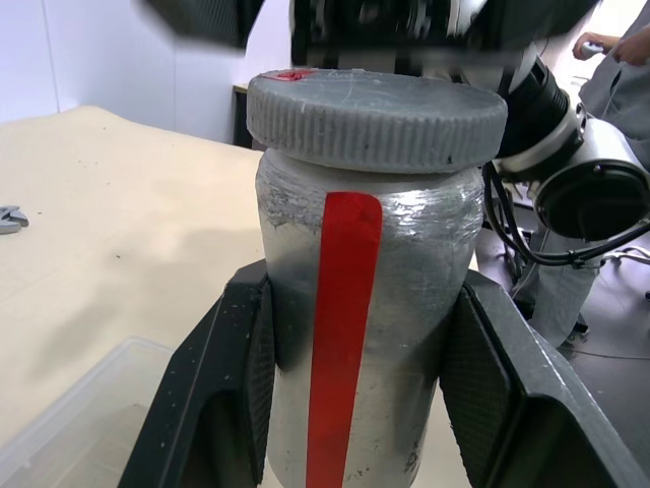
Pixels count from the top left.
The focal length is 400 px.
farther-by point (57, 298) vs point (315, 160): 24.2 centimeters.
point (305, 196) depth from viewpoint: 6.6 centimeters.
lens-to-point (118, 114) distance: 78.1 centimeters.
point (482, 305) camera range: 7.2 centimeters.
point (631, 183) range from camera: 25.8 centimeters.
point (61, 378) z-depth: 24.0 centimeters.
